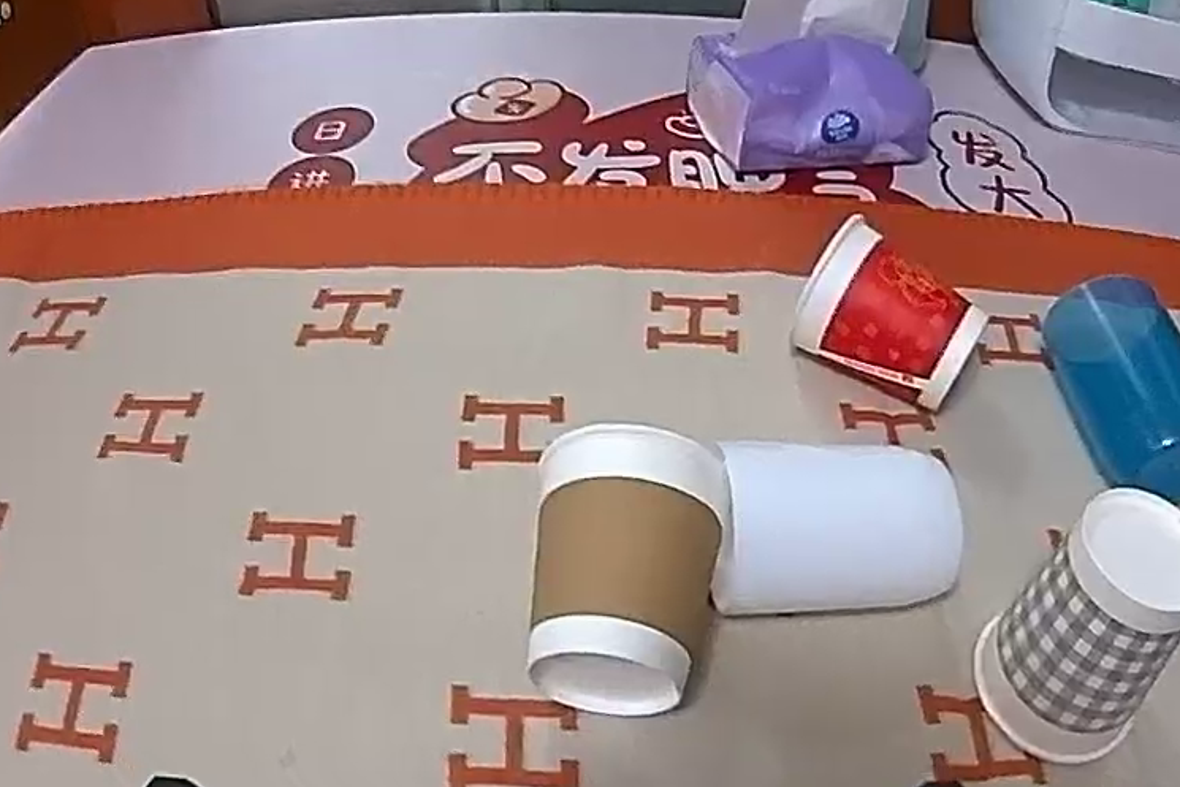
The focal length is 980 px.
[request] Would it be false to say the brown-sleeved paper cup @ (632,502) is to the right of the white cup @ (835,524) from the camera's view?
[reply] Yes
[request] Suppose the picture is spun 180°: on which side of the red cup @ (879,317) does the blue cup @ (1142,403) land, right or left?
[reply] Left
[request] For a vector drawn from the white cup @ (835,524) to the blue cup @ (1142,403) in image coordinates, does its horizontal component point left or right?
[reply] Right
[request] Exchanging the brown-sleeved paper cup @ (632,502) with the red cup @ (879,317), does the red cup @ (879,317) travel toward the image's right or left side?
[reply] Left
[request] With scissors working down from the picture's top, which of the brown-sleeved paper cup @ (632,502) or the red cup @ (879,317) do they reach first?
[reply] The red cup
